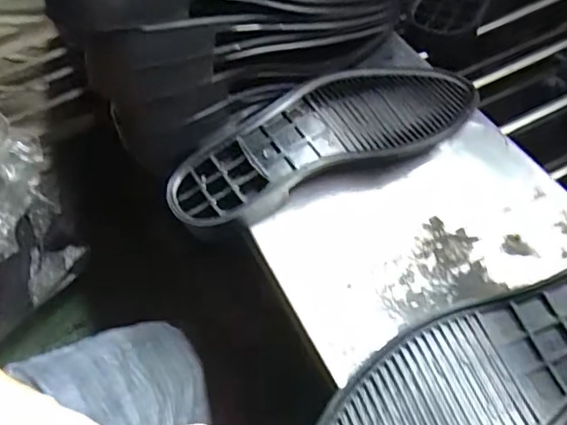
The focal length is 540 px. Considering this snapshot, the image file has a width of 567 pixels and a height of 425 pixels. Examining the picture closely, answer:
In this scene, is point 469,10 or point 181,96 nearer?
point 181,96

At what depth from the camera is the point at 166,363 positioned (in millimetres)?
579

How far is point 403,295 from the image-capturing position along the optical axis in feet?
1.313

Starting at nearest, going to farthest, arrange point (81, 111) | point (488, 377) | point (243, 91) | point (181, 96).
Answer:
point (488, 377) < point (181, 96) < point (243, 91) < point (81, 111)

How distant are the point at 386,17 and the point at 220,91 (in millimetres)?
169

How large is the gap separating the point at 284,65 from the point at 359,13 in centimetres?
7.6

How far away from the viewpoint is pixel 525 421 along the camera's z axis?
335 mm

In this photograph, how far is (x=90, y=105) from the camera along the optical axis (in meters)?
0.945

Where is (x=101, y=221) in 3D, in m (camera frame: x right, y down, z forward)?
(-0.382, 0.018, 1.122)

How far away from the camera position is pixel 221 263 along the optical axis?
3.909 ft

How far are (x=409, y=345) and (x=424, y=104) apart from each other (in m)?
0.234

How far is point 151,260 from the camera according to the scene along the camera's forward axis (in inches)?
46.68

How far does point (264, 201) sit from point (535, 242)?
204mm

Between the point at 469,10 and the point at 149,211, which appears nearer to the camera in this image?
the point at 469,10

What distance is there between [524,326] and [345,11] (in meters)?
0.275

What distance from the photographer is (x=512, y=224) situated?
16.75 inches

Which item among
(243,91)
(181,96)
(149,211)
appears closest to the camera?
(181,96)

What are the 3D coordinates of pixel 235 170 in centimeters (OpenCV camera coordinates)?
(-4.1, -3.5, 45.2)

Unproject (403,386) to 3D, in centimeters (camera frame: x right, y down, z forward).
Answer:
(7.5, 11.0, 35.5)

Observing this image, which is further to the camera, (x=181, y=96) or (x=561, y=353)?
(x=181, y=96)

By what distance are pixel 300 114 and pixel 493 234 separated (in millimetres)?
181

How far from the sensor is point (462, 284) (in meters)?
0.402

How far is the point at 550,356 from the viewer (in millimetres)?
354
